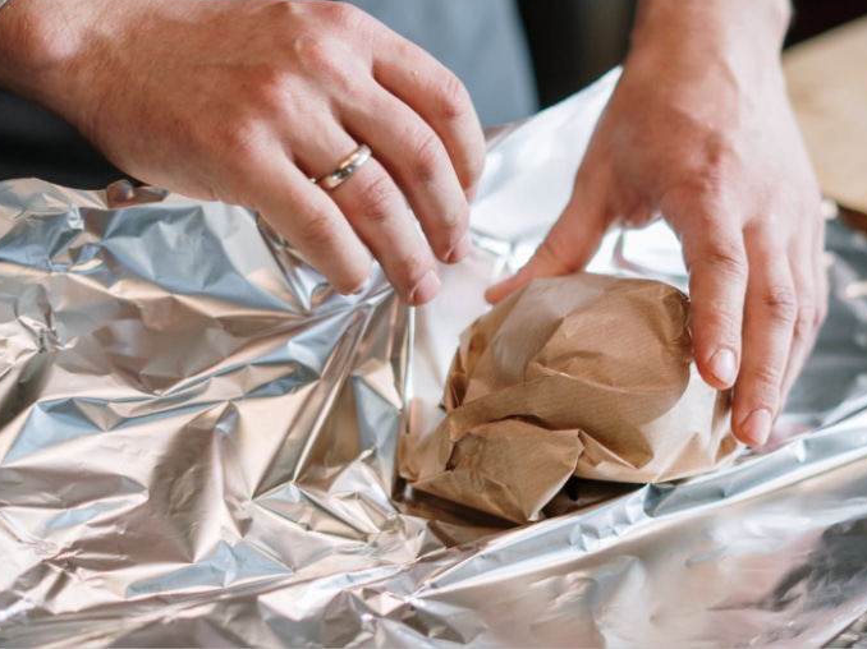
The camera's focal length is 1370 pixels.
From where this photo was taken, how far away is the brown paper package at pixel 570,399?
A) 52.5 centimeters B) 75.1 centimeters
A
